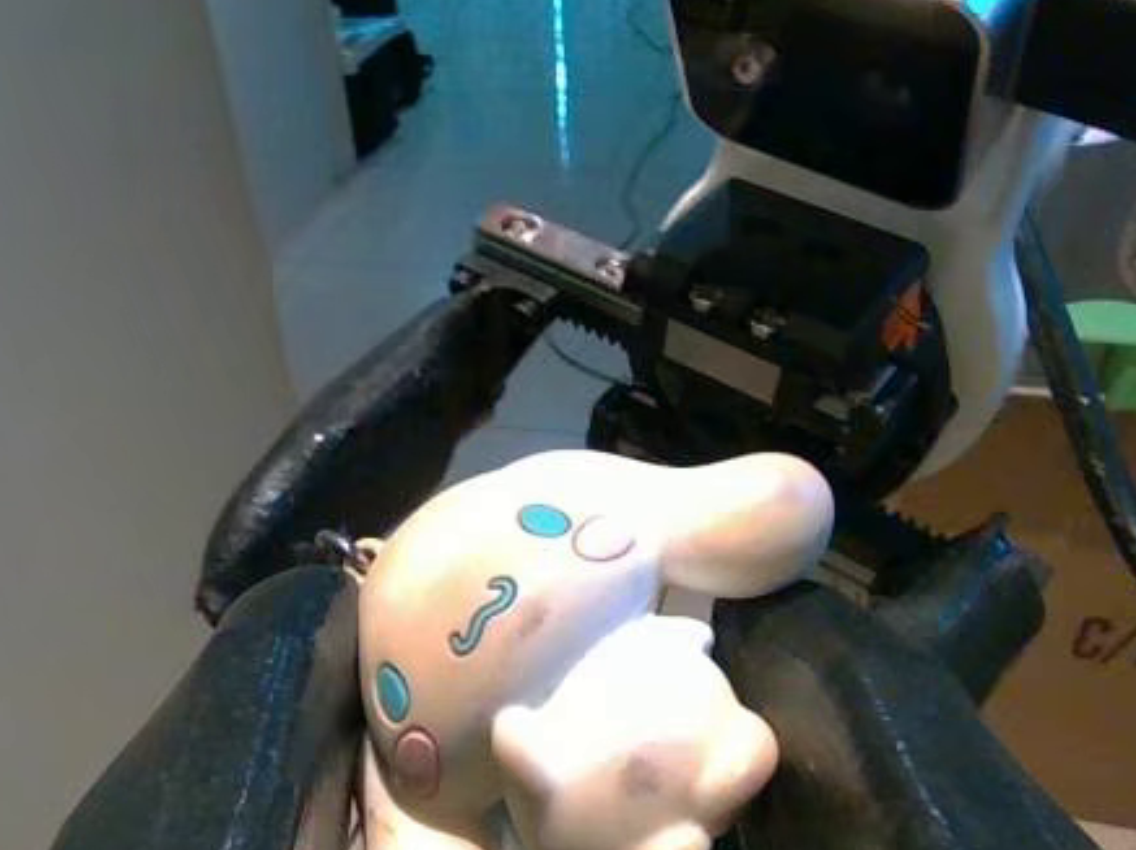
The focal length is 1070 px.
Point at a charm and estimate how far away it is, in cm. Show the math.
Pixel: (529, 682)
Endpoints: (370, 722), (760, 722)
Span in pixels = 760 - 370 = 390 px
Physical span ≈ 3.1 cm
Depth = focal length × physical span / span in pixels = 1070 × 3.1 / 390 = 8.5 cm
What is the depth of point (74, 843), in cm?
6.6
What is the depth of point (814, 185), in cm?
14.6
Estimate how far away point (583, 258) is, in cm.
16.1
